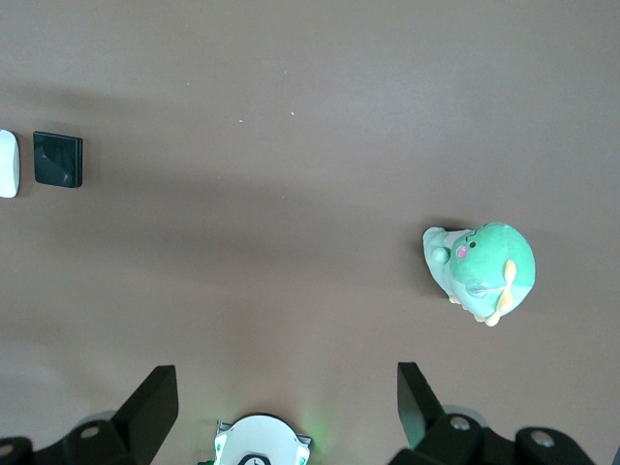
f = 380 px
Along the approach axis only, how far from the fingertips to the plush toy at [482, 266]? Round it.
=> About 29 centimetres.
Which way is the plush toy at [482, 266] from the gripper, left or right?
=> Right.
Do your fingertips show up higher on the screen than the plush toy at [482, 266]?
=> No.
